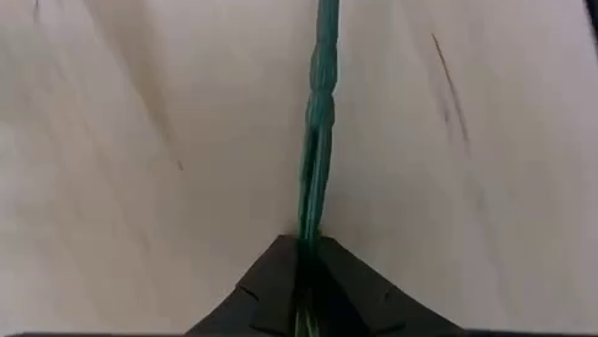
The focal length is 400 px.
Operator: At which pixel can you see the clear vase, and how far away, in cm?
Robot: not visible
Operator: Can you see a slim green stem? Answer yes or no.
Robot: yes
